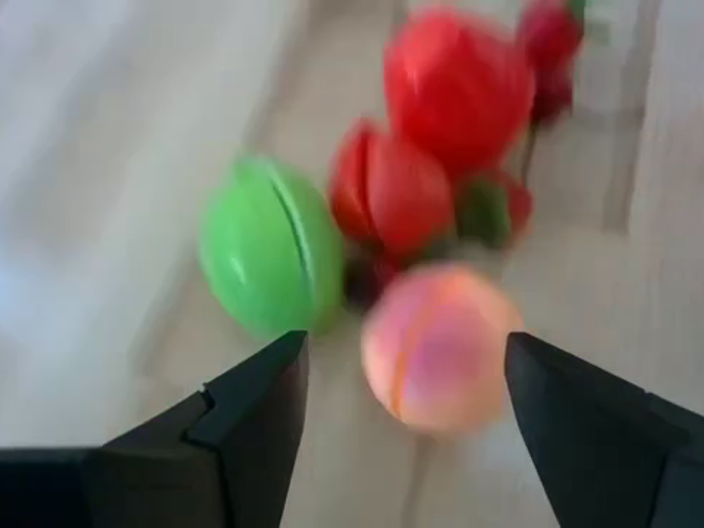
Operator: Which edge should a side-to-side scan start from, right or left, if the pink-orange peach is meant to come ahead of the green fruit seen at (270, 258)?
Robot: Right
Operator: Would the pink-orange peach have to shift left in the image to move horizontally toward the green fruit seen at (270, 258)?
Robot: Yes
